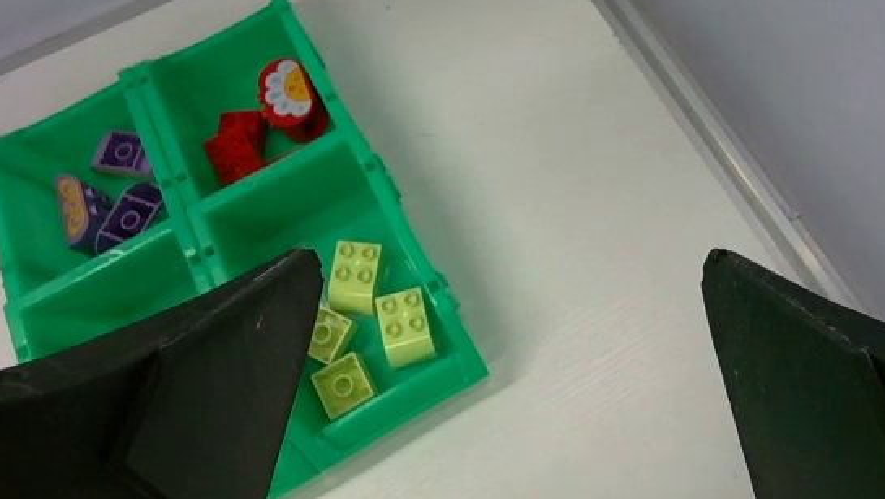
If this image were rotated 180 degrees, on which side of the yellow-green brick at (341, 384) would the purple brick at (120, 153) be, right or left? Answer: right
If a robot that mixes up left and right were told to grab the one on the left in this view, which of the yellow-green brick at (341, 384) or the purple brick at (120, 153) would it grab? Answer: the yellow-green brick
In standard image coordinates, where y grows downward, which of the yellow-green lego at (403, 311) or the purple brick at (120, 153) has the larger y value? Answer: the yellow-green lego
